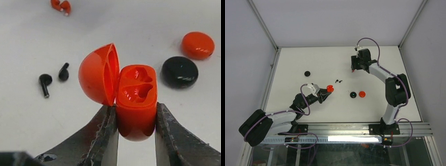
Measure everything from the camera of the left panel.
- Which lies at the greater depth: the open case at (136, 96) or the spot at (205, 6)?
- the spot at (205, 6)
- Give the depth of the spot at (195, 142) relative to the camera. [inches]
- 3.5 in
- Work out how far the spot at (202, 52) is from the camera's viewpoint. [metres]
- 0.361 m
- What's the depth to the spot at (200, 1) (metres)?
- 0.475 m
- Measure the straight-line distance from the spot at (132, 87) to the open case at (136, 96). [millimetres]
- 6 mm
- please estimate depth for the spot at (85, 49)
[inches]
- 15.0 in
